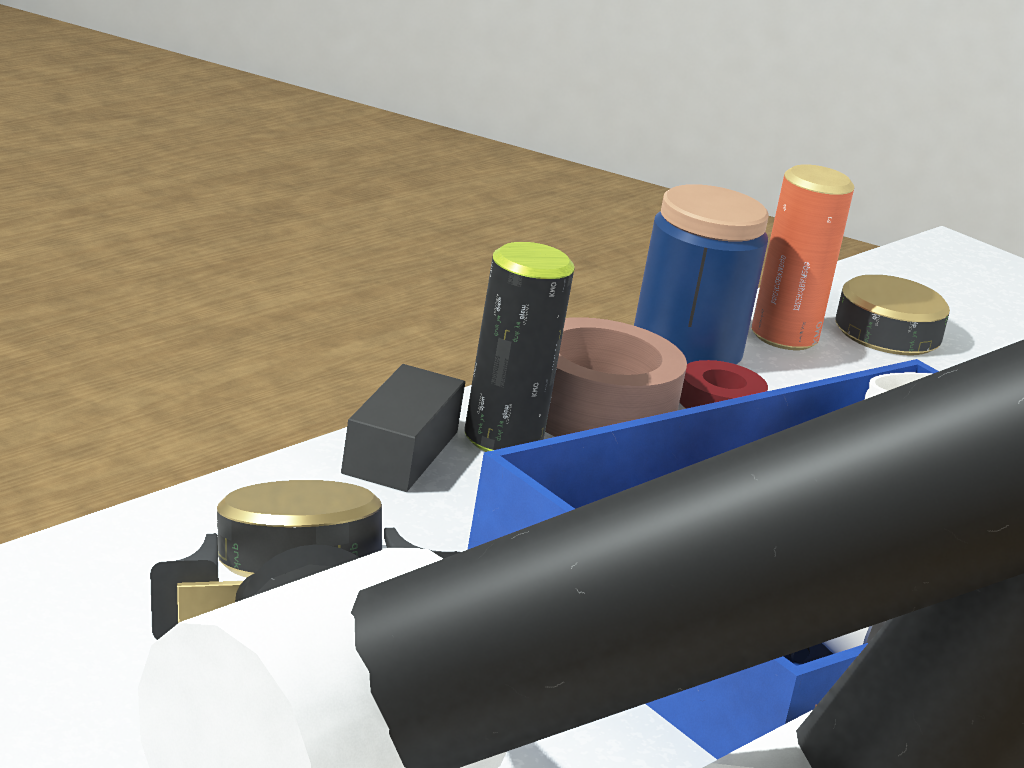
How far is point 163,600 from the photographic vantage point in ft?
3.446

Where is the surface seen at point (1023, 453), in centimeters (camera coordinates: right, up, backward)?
(17.5, -2.4, -77.8)

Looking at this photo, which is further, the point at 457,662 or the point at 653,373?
the point at 653,373

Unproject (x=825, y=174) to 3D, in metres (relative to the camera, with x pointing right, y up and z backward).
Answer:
(0.235, 0.157, -1.700)

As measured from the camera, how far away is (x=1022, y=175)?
452.7cm

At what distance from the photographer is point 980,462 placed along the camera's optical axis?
0.784 m

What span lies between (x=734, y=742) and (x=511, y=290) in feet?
1.216

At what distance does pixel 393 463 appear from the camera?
55.77 inches

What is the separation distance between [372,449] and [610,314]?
272.2 centimetres

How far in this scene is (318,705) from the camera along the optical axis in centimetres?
84.0

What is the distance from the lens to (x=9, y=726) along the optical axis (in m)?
1.130

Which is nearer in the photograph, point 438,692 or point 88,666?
point 438,692

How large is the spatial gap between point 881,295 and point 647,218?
2861mm

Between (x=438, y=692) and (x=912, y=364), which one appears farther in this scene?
(x=912, y=364)

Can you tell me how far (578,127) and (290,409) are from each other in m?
1.486

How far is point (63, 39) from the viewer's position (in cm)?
508.7

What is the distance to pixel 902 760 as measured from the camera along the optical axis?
0.881m
